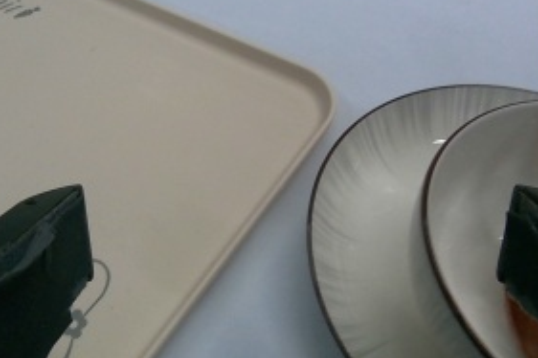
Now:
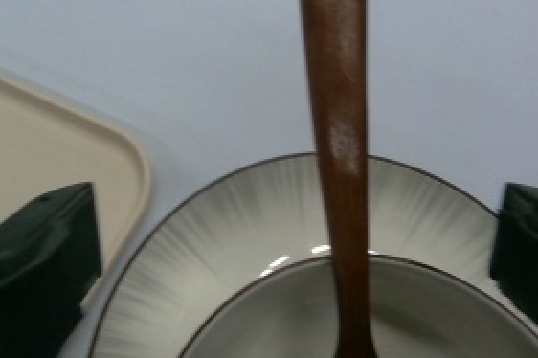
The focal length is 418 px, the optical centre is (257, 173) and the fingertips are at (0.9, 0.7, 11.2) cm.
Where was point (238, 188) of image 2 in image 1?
[418, 103]
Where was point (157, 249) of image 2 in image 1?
[355, 139]
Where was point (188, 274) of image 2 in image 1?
[371, 168]
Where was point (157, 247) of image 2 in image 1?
[355, 137]
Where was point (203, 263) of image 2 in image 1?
[382, 160]
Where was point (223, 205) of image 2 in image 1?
[404, 116]
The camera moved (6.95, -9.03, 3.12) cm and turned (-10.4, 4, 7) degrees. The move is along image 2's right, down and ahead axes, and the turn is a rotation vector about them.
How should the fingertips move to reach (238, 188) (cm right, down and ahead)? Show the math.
Same point in image 1: (418, 103)
Lens distortion: small
Corrected for the turn = (418, 103) rotated by (10.4, -4, -7) degrees = (378, 6)
Parallax in y = 6 - 188 = -182 px
Pixels from centre = 6 - 173 = -167 px
Depth = (focal length * move down - pixels from centre * move ahead) / parallax = (418 * (-9.03) - (-167) * 3.12) / (-182) = (-3774.54 - (-521.04)) / (-182) = -3253.5 / (-182) = 17.9 cm
Right of the camera = (x - centre x) * depth / focal length = (238 - 257) * 17.9 / 418 = -0.8 cm
Down from the camera = (y - centre y) * depth / focal length = (188 - 173) * 17.9 / 418 = 0.6 cm
From the fingertips = (right, down, depth) - fingertips = (-0.8, 0.6, 17.9) - (0.9, 0.7, 11.2) = (-1.7, -0.1, 6.7) cm
Between the fingers? no
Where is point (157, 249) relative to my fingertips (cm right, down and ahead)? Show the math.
Same point in image 1: (355, 139)
Lens distortion: small
Corrected for the turn = (355, 139) rotated by (10.4, -4, -7) degrees = (318, 51)
Parallax in y = 51 - 249 = -198 px
Pixels from centre = 51 - 173 = -122 px
Depth = (focal length * move down - pixels from centre * move ahead) / parallax = (418 * (-9.03) - (-122) * 3.12) / (-198) = (-3774.54 - (-380.64)) / (-198) = -3393.9 / (-198) = 17.1 cm
Right of the camera = (x - centre x) * depth / focal length = (157 - 257) * 17.1 / 418 = -4.1 cm
Down from the camera = (y - centre y) * depth / focal length = (249 - 173) * 17.1 / 418 = 3.1 cm
From the fingertips = (right, down, depth) - fingertips = (-4.1, 3.1, 17.1) - (0.9, 0.7, 11.2) = (-5.0, 2.4, 5.9) cm
Between the fingers? no
